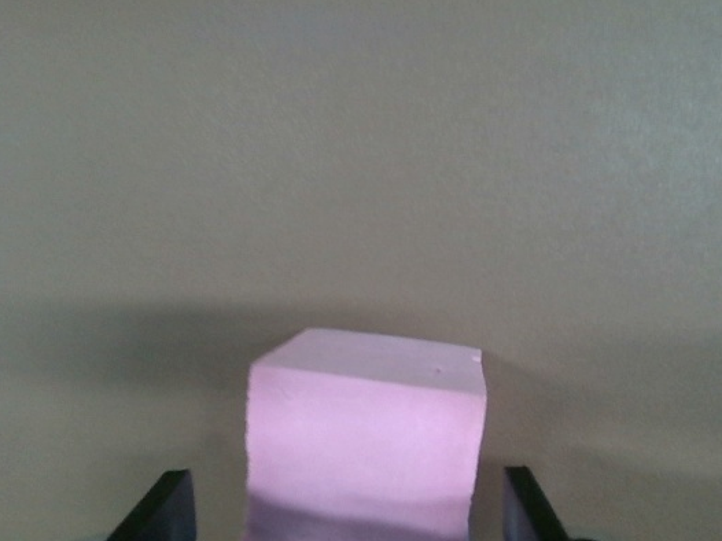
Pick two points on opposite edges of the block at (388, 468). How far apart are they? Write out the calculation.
True size ≈ 6.0 cm
Endpoints: (247, 449), (474, 480)
Apparent size = sqrt((474 - 247)^2 + (480 - 449)^2) = 229 px
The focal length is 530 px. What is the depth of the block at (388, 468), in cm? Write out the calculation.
Depth = focal length * true size / apparent size = 530 * 6.0 / 229 = 13.9 cm
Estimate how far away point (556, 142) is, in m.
0.183
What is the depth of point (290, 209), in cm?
20.0
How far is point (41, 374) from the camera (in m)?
0.223
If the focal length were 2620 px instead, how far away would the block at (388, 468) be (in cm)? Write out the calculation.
Depth = focal length * true size / apparent size = 2620 * 6.0 / 229 = 68.6 cm
